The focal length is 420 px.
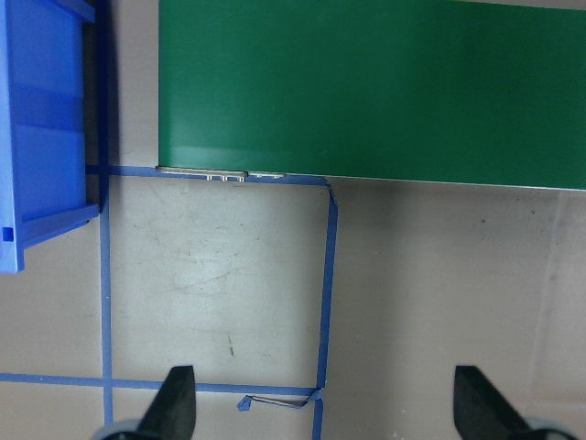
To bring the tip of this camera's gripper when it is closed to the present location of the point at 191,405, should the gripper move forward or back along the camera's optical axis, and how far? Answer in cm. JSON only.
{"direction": "back", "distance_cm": 1.9}

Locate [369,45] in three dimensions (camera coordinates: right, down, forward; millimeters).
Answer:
(62, -149, 358)

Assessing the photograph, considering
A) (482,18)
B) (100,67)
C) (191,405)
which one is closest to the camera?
(191,405)

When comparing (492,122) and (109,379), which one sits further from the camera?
(109,379)

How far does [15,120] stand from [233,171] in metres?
0.165

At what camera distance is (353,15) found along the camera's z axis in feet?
1.162

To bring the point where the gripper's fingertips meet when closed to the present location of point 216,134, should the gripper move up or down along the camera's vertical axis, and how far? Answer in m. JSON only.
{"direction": "up", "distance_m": 0.133}

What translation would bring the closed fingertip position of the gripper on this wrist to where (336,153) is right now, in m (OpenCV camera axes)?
(0.024, -0.117, 0.211)

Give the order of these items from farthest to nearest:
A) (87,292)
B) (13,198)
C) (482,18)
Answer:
(87,292), (482,18), (13,198)

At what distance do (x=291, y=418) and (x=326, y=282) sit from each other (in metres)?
0.166

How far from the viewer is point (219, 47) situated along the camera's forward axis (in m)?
0.356

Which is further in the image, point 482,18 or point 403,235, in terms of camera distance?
point 403,235

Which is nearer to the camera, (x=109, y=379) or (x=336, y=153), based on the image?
(x=336, y=153)

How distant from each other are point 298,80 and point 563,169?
0.247 metres

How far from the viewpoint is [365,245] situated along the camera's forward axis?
0.457 metres

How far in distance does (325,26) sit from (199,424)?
441 millimetres

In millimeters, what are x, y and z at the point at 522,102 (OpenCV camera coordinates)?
(197, -104, 368)

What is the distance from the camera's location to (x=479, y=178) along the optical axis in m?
0.376

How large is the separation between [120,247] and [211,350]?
0.151 m

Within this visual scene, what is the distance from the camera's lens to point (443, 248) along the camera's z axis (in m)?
0.458

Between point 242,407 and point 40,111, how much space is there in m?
0.364

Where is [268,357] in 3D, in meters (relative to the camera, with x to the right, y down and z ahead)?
(-0.030, 0.152, 0.477)

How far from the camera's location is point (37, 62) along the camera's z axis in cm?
33.9

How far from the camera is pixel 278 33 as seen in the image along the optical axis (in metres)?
0.355

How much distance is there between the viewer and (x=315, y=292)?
0.465m

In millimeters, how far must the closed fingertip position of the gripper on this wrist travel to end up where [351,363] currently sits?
338

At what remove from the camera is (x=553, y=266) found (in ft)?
1.519
